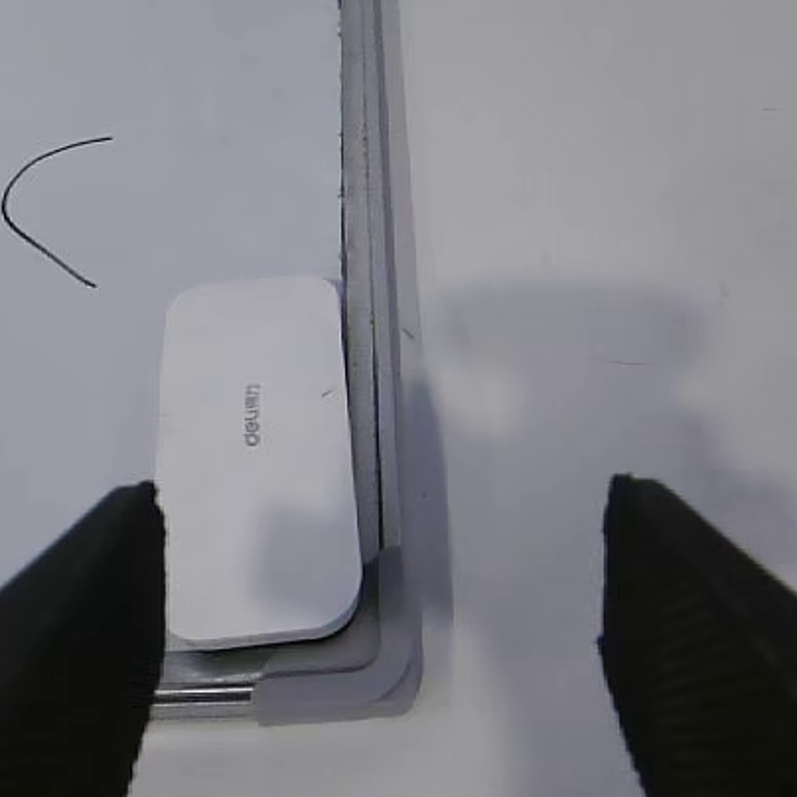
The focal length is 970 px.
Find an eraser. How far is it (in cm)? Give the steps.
Pixel: (255, 466)
Edge pixels: (154, 471), (352, 454)
Size in the image = sqrt((352 - 154)^2 + (471 - 454)^2) = 199 px
Physical size ≈ 6.0 cm
Depth = focal length * physical size / size in the image = 970 * 6.0 / 199 = 29.2 cm
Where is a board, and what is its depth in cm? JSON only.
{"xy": [367, 200], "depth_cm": 40.1}
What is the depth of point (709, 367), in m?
0.368
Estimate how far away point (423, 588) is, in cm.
31.6
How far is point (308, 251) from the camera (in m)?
0.385
